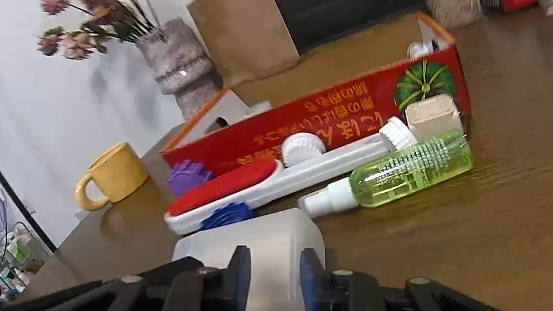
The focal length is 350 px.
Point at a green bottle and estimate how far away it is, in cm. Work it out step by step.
Location: (398, 174)
Edges: (377, 159), (393, 200)
Span in pixels = √((393 − 377)² + (200 − 159)²) = 44 px
Actual span ≈ 3.1 cm
Depth = focal length × actual span / span in pixels = 350 × 3.1 / 44 = 24.7 cm
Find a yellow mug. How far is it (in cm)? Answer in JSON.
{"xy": [120, 172], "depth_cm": 57.0}
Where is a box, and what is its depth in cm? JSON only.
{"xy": [353, 82], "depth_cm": 29.7}
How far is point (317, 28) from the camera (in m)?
0.614
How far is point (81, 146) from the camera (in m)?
1.118
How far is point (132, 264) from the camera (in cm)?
35.8
